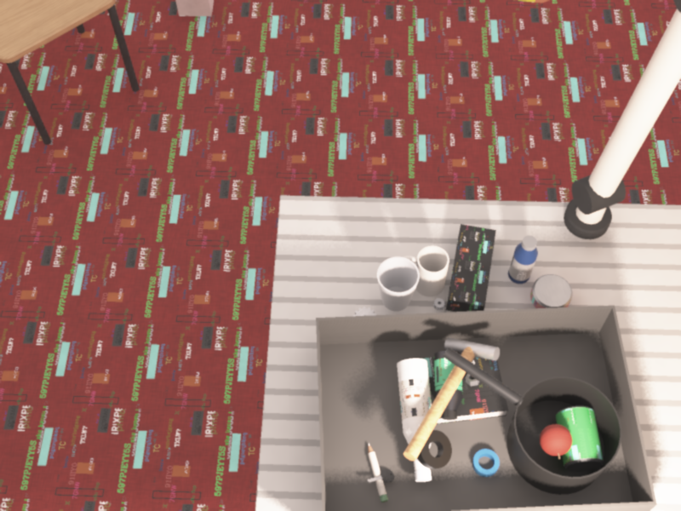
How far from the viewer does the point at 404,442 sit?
1844 millimetres

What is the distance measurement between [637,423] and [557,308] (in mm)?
269

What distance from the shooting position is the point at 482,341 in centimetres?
195.3

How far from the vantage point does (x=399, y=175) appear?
10.678ft

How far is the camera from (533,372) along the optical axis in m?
1.916

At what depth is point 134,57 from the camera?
353.8 cm

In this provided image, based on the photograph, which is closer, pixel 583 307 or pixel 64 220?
pixel 583 307

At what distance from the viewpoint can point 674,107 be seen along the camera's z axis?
3397 millimetres

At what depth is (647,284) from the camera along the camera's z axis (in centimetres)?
202.0

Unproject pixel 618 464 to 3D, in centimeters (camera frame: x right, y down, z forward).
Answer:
(54.5, 41.0, 181.8)

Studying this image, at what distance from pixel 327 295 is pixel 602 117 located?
1.782m

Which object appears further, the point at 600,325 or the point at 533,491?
the point at 600,325

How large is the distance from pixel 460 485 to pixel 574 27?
233.4 centimetres

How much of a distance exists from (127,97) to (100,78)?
0.476 ft

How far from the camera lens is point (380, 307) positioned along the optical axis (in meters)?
1.998

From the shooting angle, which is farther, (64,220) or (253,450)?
(64,220)

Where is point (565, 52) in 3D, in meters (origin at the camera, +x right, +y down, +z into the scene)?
(0.858, -0.774, 3.535)

